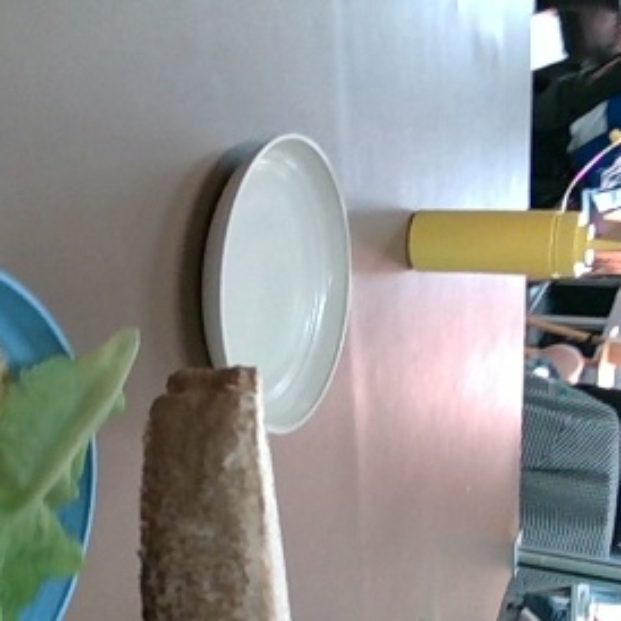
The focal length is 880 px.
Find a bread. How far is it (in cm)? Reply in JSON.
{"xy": [211, 563], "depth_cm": 13.5}
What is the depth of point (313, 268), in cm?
66.8
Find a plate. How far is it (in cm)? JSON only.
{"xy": [277, 245], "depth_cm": 62.3}
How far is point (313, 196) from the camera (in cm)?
64.1
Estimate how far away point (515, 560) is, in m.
1.726
